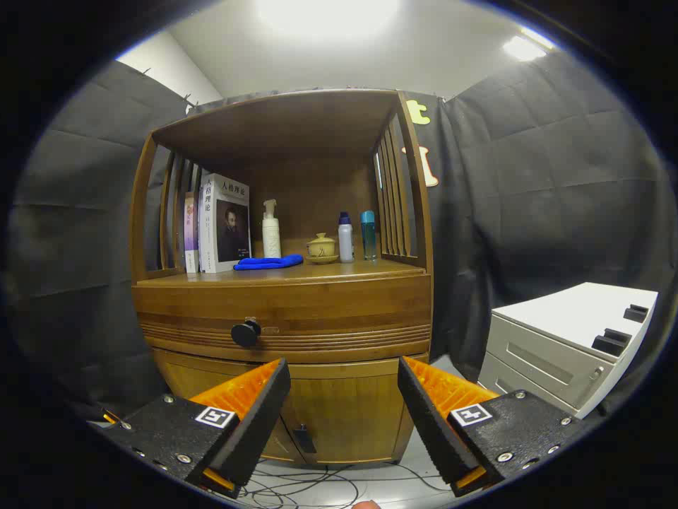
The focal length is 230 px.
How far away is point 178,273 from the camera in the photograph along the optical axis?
48.1cm

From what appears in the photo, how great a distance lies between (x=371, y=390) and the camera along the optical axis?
317 mm

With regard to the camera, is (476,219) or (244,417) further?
(476,219)

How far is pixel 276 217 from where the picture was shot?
0.701m

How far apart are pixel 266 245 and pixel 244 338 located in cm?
35.7

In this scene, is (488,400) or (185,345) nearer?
(488,400)

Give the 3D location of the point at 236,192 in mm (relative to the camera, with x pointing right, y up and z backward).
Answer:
(-287, 201, -584)

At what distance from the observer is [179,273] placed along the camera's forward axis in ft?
1.595

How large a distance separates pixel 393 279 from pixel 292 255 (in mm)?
395

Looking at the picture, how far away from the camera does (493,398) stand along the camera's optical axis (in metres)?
0.062

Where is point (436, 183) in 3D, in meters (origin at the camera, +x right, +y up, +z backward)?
(0.565, 0.479, -1.206)

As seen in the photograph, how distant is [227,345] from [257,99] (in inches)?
19.85

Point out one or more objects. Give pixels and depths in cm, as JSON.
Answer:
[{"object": "dark round knob", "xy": [246, 333], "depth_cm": 27.9}, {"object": "drawer", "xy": [282, 311], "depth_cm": 31.5}, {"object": "white pump bottle", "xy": [271, 230], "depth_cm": 59.2}, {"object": "wooden cabinet", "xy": [342, 417], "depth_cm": 32.0}, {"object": "countertop", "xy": [377, 271], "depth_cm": 34.9}, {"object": "blue cloth", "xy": [268, 263], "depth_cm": 53.7}]

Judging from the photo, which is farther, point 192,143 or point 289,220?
point 289,220

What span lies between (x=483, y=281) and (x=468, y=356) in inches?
19.51

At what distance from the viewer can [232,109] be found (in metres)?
0.336

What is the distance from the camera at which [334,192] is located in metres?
0.701

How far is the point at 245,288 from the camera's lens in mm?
315
